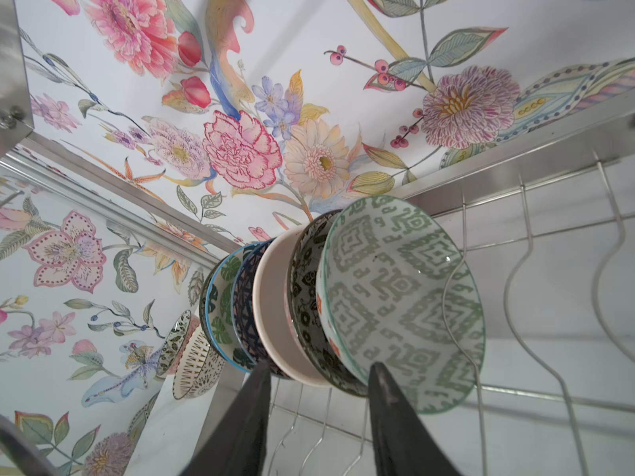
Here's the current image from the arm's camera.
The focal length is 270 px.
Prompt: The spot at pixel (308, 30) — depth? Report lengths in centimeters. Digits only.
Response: 25.3

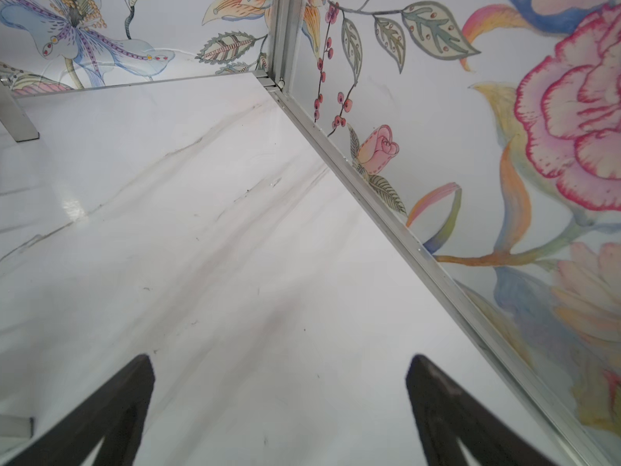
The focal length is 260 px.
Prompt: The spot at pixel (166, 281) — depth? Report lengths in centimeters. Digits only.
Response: 19.5

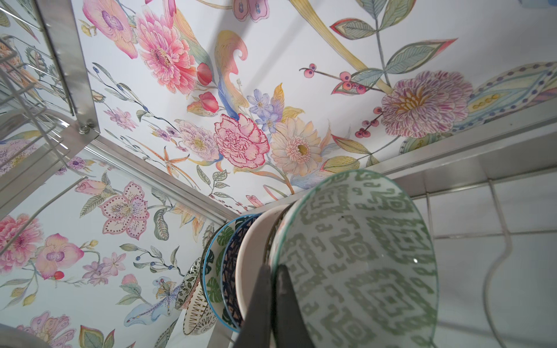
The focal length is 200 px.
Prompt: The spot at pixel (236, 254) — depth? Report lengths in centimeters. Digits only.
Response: 20.1

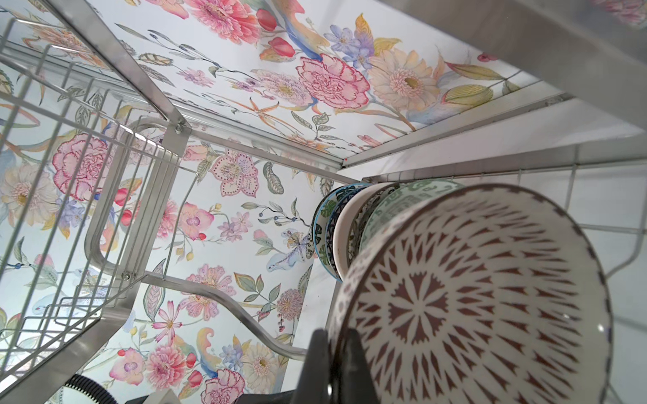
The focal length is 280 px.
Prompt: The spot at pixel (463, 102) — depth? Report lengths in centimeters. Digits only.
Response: 37.3

